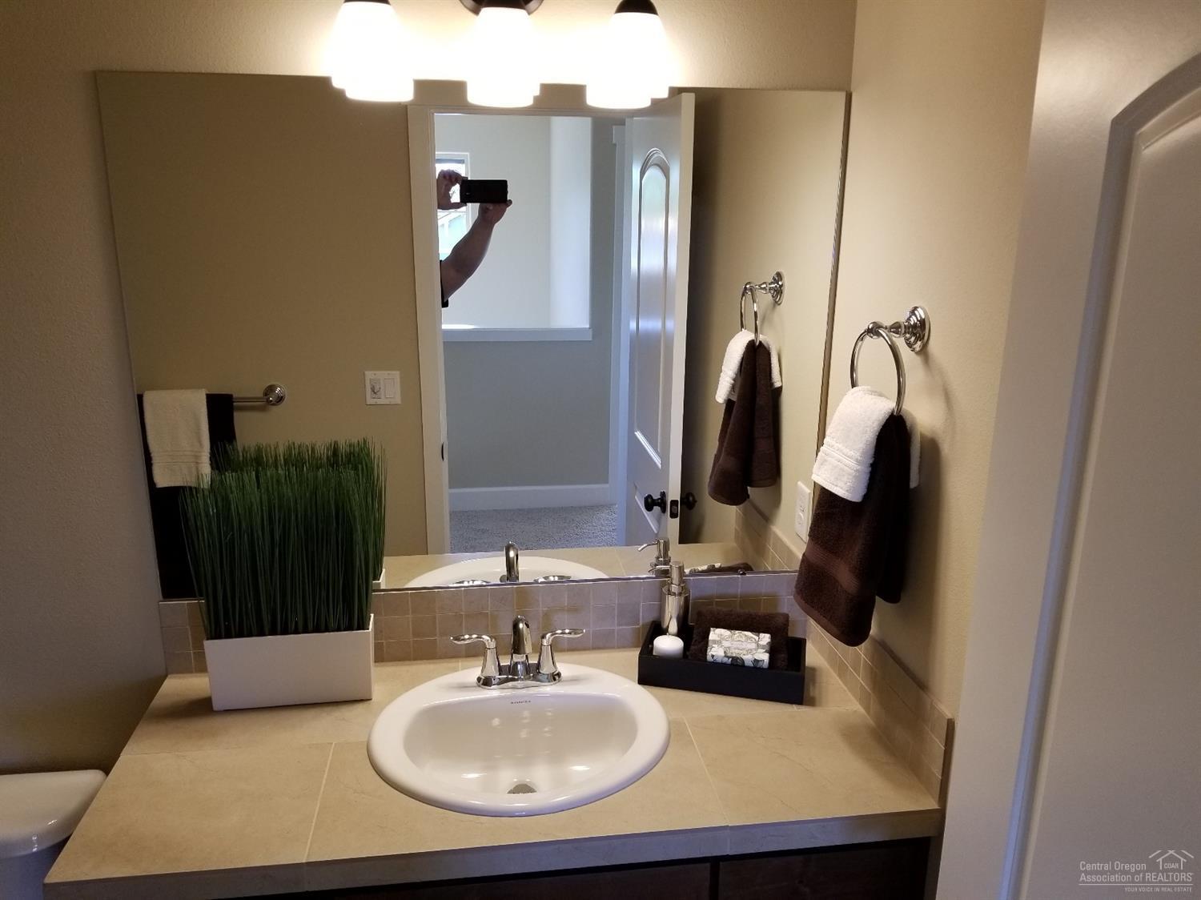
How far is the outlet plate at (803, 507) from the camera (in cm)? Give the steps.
Edges: (804, 483), (801, 540)
True span: about 12.1 cm
Apparent span = sqrt((804 - 801)^2 + (540 - 483)^2) = 57 px
Focal length: about 900 px
Distance from the camera = focal length * true span / apparent span = 900 * 12.1 / 57 = 191.1 cm
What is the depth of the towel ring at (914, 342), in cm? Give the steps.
Edges: (928, 317), (894, 405)
True span: about 14.9 cm
Apparent span = sqrt((928 - 894)^2 + (405 - 317)^2) = 94 px
Distance from the camera = focal length * true span / apparent span = 900 * 14.9 / 94 = 142.7 cm
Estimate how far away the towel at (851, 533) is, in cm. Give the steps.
Edges: (895, 413), (840, 642)
True span: about 39.0 cm
Apparent span = sqrt((895 - 840)^2 + (642 - 413)^2) = 236 px
Distance from the camera = focal length * true span / apparent span = 900 * 39.0 / 236 = 148.7 cm
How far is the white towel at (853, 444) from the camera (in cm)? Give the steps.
Edges: (870, 388), (833, 494)
True span: about 17.9 cm
Apparent span = sqrt((870 - 833)^2 + (494 - 388)^2) = 112 px
Distance from the camera = focal length * true span / apparent span = 900 * 17.9 / 112 = 143.8 cm
